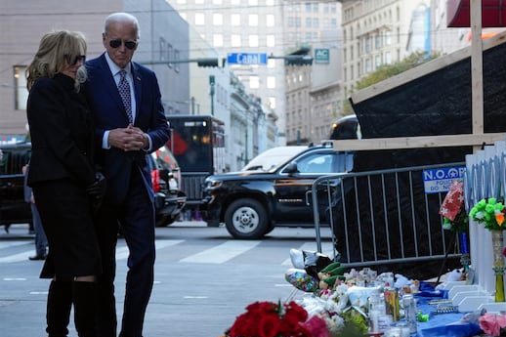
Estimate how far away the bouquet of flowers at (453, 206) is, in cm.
744.1
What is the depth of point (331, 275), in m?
7.908
